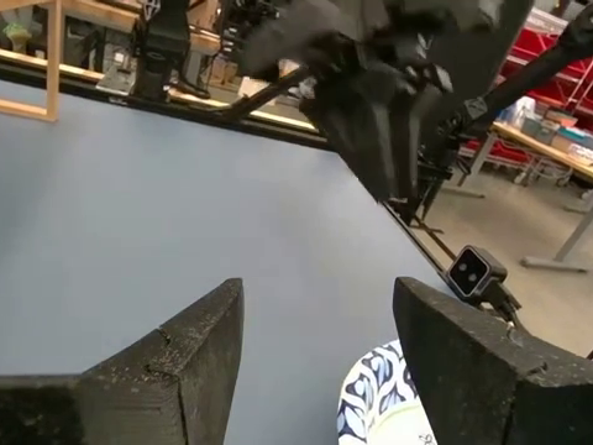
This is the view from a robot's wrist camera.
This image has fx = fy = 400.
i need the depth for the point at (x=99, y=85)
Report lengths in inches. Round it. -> 26 inches
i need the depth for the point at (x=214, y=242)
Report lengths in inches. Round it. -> 16 inches
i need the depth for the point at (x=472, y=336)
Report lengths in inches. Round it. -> 3 inches
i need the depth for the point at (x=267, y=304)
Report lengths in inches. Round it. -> 14 inches
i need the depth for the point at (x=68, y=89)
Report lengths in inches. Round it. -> 25 inches
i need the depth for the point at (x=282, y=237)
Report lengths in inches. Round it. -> 18 inches
